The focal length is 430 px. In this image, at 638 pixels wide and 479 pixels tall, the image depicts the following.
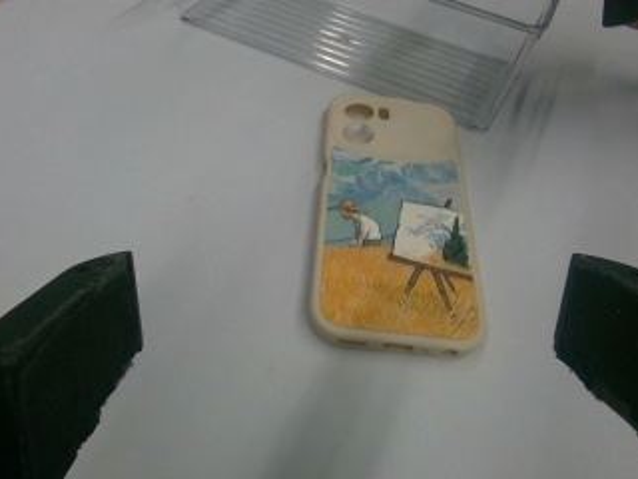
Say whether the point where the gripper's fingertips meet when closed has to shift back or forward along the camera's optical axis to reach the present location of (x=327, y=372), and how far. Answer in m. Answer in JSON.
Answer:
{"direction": "forward", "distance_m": 0.075}

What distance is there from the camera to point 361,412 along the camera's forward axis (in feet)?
0.59

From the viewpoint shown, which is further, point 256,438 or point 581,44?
point 581,44

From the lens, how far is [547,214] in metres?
0.25

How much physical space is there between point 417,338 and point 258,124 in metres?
0.17

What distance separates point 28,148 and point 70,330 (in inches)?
9.19

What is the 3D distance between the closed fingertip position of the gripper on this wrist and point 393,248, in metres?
0.10

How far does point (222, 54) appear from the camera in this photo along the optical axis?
0.32 m

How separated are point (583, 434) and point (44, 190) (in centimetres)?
28.6

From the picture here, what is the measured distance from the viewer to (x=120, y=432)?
6.58 inches

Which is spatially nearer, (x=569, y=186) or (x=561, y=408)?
(x=561, y=408)

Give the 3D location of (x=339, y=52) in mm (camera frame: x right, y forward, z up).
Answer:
(16, 328, 141)

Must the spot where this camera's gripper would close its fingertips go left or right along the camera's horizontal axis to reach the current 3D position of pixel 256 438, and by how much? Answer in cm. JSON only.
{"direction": "left", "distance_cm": 3.2}

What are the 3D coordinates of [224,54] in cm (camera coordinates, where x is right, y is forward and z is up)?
(-7.0, 31.6, 13.6)

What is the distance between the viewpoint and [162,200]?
0.23 m

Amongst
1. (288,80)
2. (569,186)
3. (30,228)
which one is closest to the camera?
(30,228)

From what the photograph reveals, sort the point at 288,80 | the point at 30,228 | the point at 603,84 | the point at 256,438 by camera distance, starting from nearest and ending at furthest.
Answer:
the point at 256,438, the point at 30,228, the point at 288,80, the point at 603,84

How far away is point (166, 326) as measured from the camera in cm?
19.3

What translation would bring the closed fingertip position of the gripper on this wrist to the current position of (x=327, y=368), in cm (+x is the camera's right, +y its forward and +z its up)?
(-0.3, 7.6, -4.9)

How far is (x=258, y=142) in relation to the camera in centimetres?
26.5

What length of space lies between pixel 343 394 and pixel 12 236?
180 millimetres

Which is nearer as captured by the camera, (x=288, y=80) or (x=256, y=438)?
(x=256, y=438)

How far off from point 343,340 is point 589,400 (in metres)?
0.11

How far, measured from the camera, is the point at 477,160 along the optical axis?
10.79 inches

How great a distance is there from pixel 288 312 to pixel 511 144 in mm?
189

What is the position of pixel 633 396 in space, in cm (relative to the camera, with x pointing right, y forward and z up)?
(4.8, 6.7, -2.4)

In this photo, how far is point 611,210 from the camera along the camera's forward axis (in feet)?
0.85
